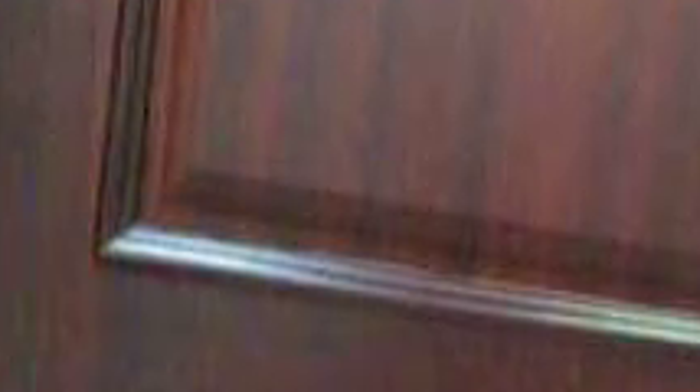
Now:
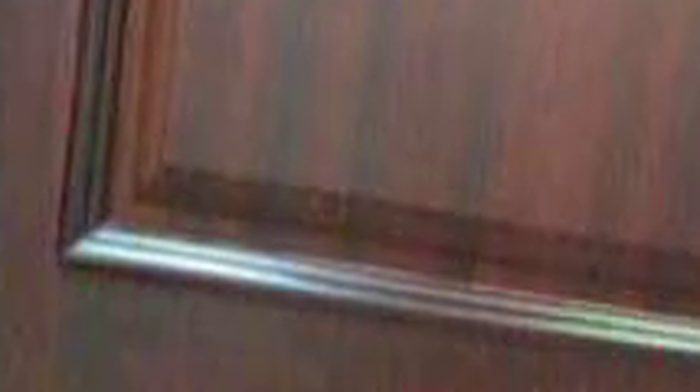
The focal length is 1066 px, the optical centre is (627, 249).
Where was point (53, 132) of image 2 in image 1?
[91, 139]
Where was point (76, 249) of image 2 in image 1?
[112, 247]
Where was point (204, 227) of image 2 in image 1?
[228, 225]
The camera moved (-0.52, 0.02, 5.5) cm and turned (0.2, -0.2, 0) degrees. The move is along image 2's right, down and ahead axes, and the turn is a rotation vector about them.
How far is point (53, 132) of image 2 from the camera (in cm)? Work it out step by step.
Same point in image 1: (91, 139)
Lens distortion: small, but non-square pixels can throw off triangulation
Depth ≈ 56.2 cm
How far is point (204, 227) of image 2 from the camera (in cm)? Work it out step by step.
Same point in image 1: (228, 225)
Lens distortion: small
Corrected for the turn = (228, 225) rotated by (-0.2, 0.2, 0) degrees = (232, 229)
Disparity in x = 232 − 204 = 28 px
Pixels from centre = 232 − 627 = -395 px
Depth = (focal length × move right − pixels from centre × move ahead) / disparity = (1066 × (-0.52) − (-395) × 5.5) / 28 = (-554.32 − (-2172.5)) / 28 = 1618.18 / 28 = 57.8 cm
